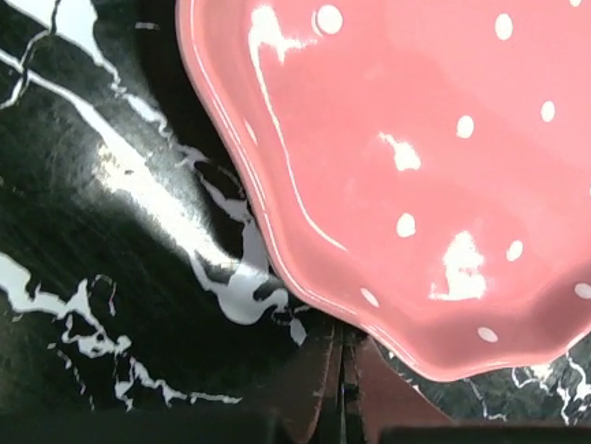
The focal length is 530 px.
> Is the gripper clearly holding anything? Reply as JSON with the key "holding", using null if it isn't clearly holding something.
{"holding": null}
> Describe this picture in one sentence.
A glossy pink dish with white dots and a wavy rim sits on a dark marbled surface, with dark gripper parts at the bottom edge.
> Could you work out the distance between the spot at pixel x=481, y=30 and the plate @ x=486, y=122? Use a full sentence.
distance from the spot at pixel x=481, y=30 to the plate @ x=486, y=122 is roughly 2.5 cm
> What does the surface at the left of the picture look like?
It is shiny and black with irregular white veins, like marble.
